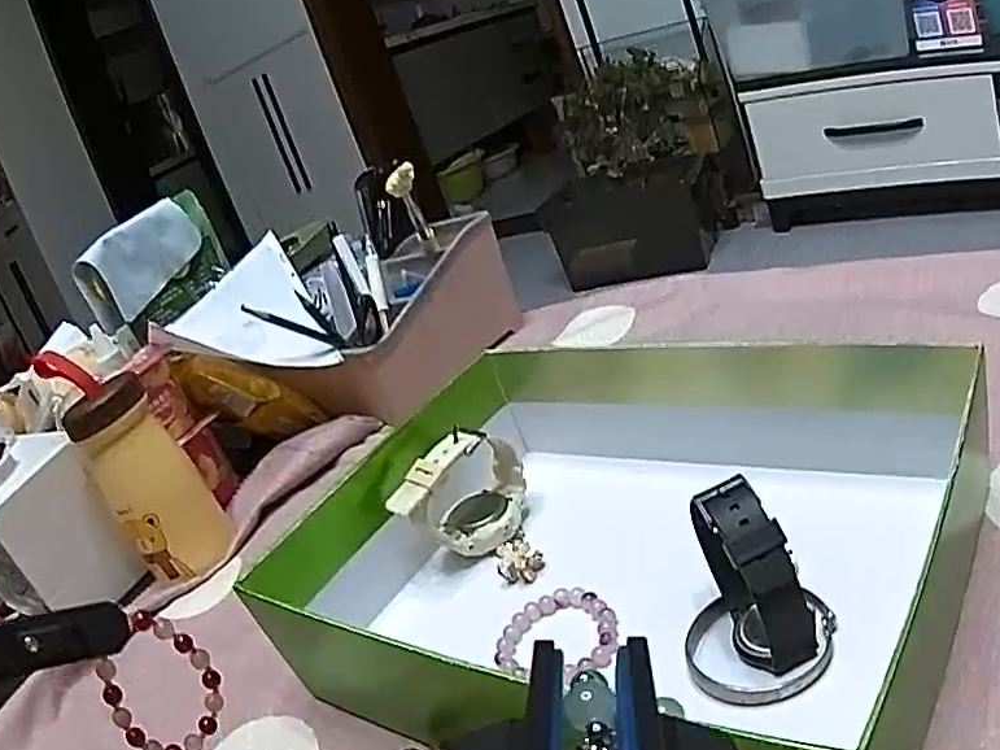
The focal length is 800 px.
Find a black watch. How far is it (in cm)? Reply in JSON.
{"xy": [738, 539], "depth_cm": 27.9}
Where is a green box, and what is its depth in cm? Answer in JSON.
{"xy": [673, 410], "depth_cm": 40.9}
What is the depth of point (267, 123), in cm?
267.2
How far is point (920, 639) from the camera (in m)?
0.21
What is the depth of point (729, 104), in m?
1.92
